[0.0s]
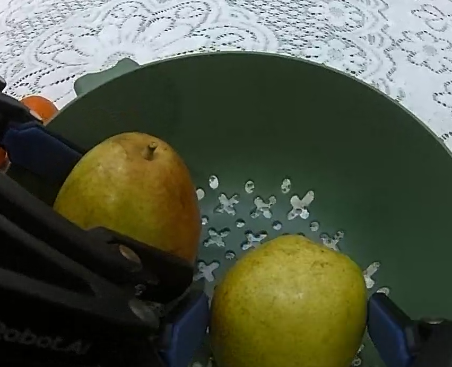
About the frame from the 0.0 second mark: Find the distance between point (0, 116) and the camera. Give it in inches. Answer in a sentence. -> The camera is 5.1 inches from point (0, 116).
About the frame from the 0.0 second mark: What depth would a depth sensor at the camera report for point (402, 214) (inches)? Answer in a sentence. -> It's about 6.8 inches away.
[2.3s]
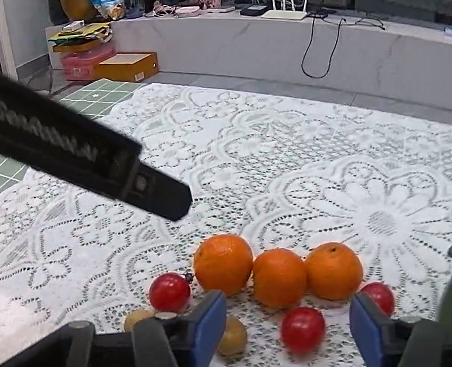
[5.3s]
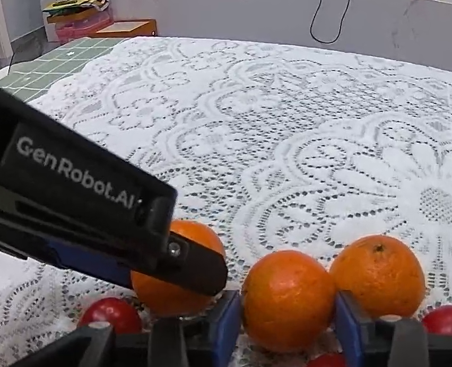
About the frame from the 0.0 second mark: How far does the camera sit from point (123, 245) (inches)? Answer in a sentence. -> That's 4.2 inches.
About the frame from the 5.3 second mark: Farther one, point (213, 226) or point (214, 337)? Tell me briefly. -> Point (213, 226).
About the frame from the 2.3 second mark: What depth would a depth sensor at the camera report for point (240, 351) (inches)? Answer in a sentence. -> Point (240, 351) sits about 9.8 inches away.
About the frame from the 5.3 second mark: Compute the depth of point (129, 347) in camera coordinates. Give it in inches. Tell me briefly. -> Somewhere near 3.5 inches.
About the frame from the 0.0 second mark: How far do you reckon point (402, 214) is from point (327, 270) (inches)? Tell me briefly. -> About 2.6 inches apart.
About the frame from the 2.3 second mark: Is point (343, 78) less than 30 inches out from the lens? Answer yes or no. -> No.
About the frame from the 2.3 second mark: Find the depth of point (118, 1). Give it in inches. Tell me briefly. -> Roughly 84.3 inches from the viewpoint.
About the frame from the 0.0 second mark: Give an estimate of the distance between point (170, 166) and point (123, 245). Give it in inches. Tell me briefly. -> 1.9 inches or so.
